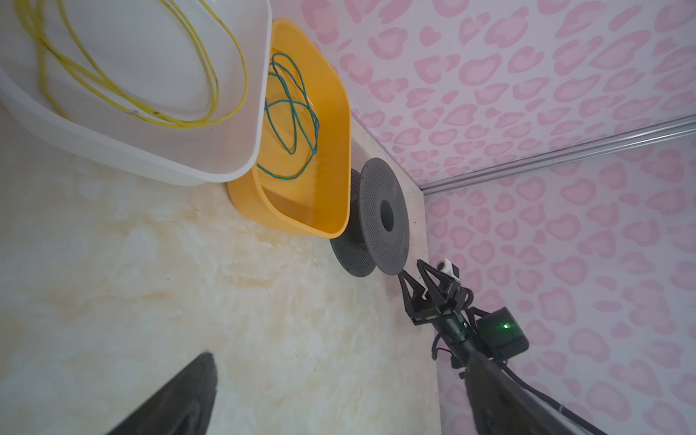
[request] How far from the camera would you say the spot at pixel (159, 206) is? I need it in inches.
[reply] ~8.8 inches
[request] Is the spot at pixel (323, 423) more in the foreground than the spot at pixel (419, 289)?
[reply] Yes
[request] What depth does the camera see the spot at pixel (492, 329) at? I need it in inches.
[reply] ~18.0 inches
[request] whats closer to the camera the spot at pixel (547, 95) or the spot at pixel (178, 20)
[reply] The spot at pixel (178, 20)
